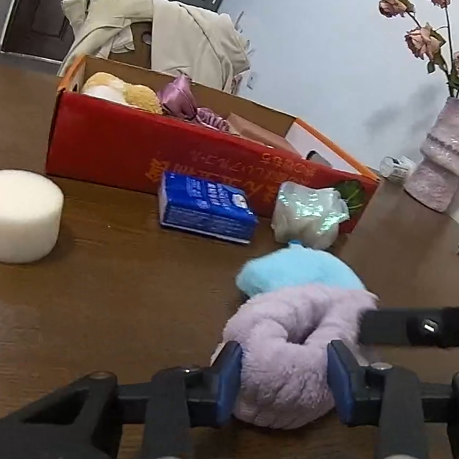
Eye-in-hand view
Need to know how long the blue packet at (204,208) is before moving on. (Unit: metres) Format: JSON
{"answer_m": 0.077}
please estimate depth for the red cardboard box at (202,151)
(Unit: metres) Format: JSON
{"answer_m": 0.319}
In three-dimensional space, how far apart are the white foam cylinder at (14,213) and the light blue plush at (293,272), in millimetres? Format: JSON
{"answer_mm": 169}
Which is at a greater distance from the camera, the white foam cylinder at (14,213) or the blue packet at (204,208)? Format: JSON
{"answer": "blue packet"}
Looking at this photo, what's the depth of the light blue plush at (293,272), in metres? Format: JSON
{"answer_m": 0.251}
